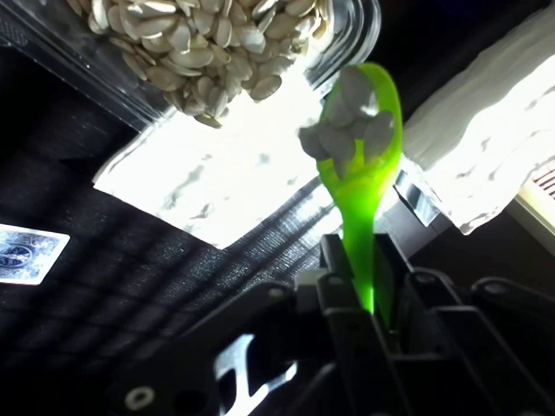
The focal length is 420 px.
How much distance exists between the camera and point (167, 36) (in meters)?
0.220

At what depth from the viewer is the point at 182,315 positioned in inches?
19.80

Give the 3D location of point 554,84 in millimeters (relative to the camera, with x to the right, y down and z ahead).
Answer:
(218, -97, 332)

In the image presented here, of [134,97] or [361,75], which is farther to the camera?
[134,97]

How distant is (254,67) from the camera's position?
0.242 m

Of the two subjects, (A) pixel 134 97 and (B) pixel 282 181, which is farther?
(B) pixel 282 181

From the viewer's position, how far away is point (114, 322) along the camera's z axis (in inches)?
17.89

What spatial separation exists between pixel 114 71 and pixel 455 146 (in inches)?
9.86

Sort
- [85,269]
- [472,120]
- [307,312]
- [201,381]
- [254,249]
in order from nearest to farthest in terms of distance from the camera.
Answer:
[201,381] → [307,312] → [472,120] → [85,269] → [254,249]

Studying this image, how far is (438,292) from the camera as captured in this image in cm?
11.8

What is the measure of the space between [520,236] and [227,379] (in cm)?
96.2

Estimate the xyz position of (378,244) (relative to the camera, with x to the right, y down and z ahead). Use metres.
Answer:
(0.037, 0.013, 0.154)

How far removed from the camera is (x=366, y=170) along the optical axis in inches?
5.77

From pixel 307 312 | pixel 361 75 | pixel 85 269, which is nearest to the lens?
pixel 307 312

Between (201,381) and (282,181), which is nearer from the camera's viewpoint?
(201,381)

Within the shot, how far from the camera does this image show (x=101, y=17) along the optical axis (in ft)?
0.676

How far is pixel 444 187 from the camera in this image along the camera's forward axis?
1.196 ft

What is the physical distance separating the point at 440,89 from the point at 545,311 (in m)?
0.261

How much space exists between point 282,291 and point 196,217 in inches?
10.78

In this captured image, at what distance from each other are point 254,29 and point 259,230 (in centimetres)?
24.9

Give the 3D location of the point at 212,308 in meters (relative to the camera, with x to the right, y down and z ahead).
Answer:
(-0.080, 0.123, 0.519)

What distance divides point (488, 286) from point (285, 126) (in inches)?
9.68

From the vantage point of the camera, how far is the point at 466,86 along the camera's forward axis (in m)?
0.326
